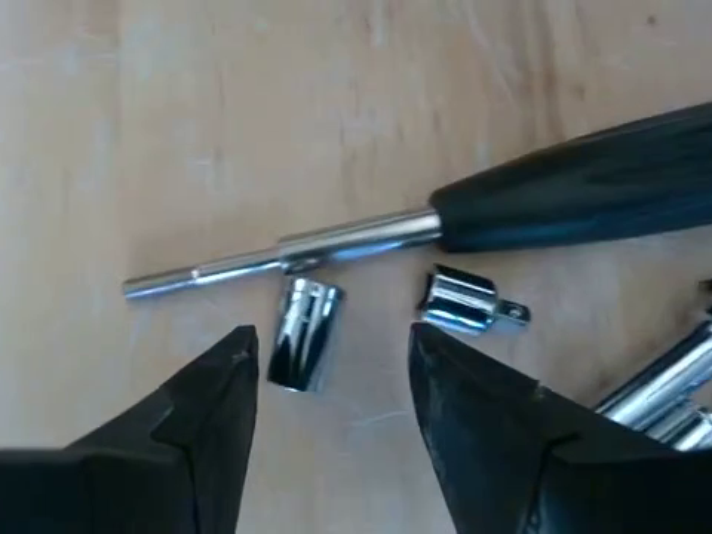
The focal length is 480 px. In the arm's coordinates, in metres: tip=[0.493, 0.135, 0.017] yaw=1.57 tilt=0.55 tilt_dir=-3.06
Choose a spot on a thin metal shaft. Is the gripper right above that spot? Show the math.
Thin metal shaft: at (358, 239)
Going straight down, the gripper lands at: (337, 350)
Offset right in the picture ≈ 0.005 m
Offset up in the picture ≈ 0.027 m
Picture right, in the arm's axes = (cos(yaw), sin(yaw)) = (cos(1.57), sin(1.57)) = (0.001, 1.000)
Picture up, in the arm's axes = (-sin(yaw), cos(yaw)) = (-1.000, 0.001)
Move = offset right × picture right + offset up × picture up = 0.005 × (0.001, 1.000) + 0.027 × (-1.000, 0.001) = (-0.027, 0.005) m
Target = tip + move = (0.493, 0.135) + (-0.027, 0.005) = (0.466, 0.140) m
Length of the move = √((-0.027)² + 0.005²) = 0.027 m
Lined up (within 0.02 m)? 0.027 ≥ 0.02, so no
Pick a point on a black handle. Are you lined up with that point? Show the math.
Black handle: at (665, 172)
Going straight down, the gripper lands at: (337, 350)
Offset right in the picture ≈ 0.076 m
Offset up in the picture ≈ 0.040 m
Picture right, in the arm's axes = (cos(yaw), sin(yaw)) = (cos(1.57), sin(1.57)) = (0.001, 1.000)
Picture up, in the arm's axes = (-sin(yaw), cos(yaw)) = (-1.000, 0.001)
Move = offset right × picture right + offset up × picture up = 0.076 × (0.001, 1.000) + 0.040 × (-1.000, 0.001) = (-0.040, 0.076) m
Target = tip + move = (0.493, 0.135) + (-0.040, 0.076) = (0.453, 0.211) m
Length of the move = √((-0.040)² + 0.076²) = 0.086 m
Lined up (within 0.02 m)? 0.086 ≥ 0.02, so no
